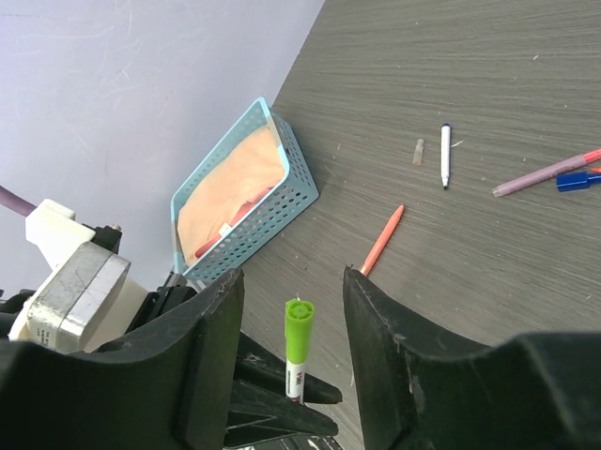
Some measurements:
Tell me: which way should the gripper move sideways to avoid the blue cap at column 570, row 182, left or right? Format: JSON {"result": "left"}
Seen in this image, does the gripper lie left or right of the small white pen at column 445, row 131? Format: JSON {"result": "left"}
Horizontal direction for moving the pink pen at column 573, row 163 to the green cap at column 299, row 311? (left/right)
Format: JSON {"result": "left"}
